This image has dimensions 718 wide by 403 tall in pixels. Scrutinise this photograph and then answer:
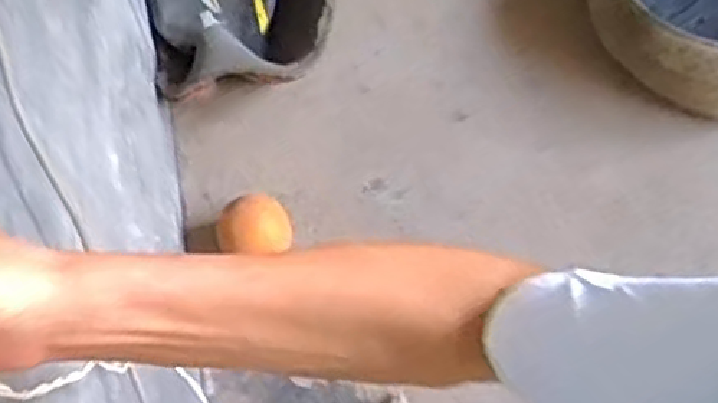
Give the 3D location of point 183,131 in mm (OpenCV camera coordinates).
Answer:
(-319, -128, 1577)

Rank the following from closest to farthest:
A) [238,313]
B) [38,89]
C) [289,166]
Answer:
[238,313]
[38,89]
[289,166]

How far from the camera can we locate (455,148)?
1.60 meters

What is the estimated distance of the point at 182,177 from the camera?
154.4 cm

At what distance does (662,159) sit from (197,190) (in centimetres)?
79.2

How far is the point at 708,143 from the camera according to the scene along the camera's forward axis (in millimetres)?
1478

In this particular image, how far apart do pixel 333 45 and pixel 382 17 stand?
114mm

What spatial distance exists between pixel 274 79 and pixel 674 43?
65.0cm

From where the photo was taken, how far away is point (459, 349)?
41.7 cm

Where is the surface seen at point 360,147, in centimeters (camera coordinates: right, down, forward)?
(0.1, -10.1, 160.6)

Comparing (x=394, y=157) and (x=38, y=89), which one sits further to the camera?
(x=394, y=157)

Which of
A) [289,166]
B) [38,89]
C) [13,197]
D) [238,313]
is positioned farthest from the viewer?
[289,166]

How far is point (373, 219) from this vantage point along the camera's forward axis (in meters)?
1.44

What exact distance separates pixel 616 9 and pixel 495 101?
0.851 ft

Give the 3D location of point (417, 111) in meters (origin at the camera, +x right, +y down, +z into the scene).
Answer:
(0.107, -0.167, 1.616)

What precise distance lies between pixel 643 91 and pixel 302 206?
60.1 cm

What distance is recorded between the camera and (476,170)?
1.58 m

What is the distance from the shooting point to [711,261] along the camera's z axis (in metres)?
1.46

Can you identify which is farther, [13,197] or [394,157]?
[394,157]

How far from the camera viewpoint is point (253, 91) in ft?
5.22

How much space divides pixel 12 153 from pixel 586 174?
1.08 metres

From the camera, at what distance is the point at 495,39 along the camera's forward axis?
5.327ft
